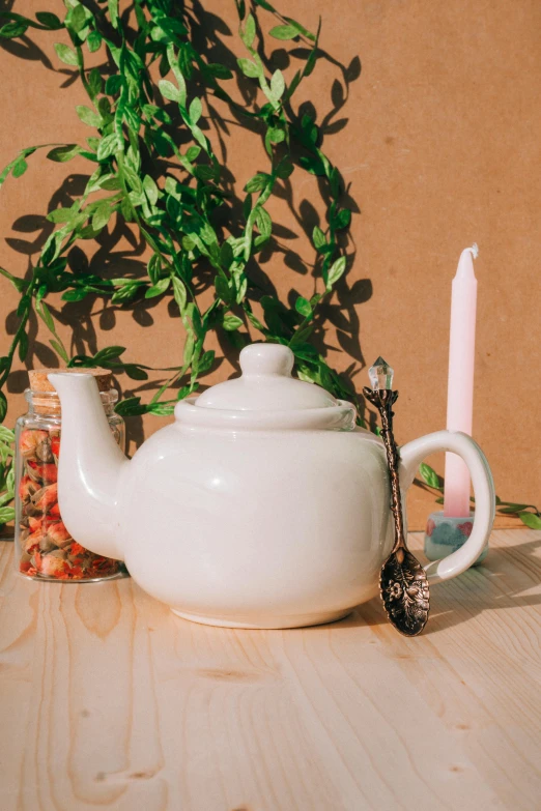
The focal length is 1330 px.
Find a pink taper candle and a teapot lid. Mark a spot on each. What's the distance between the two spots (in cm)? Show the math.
Pink taper candle: pixel (460, 379), depth ≈ 72.6 cm
Teapot lid: pixel (266, 396), depth ≈ 60.9 cm
Gap across the image ≈ 10.6 cm
Depth gap = 72.6 - 60.9 = 11.7 cm
Total distance = √(gap across the image² + depth gap²) = √(10.6² + 11.7²) = 15.8 cm
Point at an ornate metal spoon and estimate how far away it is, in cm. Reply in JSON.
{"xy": [400, 558], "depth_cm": 61.6}
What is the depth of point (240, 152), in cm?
79.2
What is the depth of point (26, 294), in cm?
76.5
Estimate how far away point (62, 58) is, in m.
0.76
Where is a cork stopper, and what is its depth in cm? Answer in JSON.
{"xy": [48, 389], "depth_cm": 69.0}
